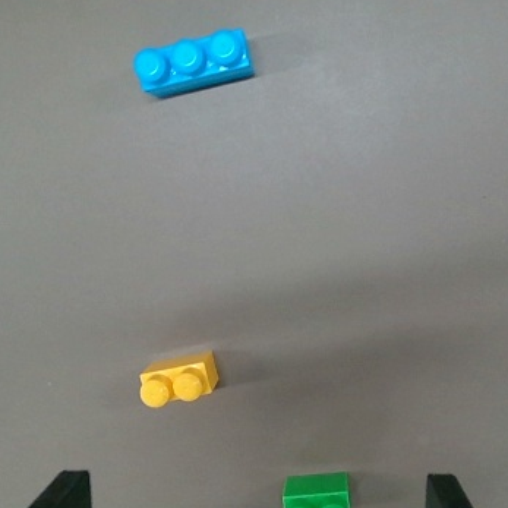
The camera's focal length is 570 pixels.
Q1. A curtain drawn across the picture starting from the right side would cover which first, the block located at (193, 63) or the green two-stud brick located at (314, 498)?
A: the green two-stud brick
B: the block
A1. A

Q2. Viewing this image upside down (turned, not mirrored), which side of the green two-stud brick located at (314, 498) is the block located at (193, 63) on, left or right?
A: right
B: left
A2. A

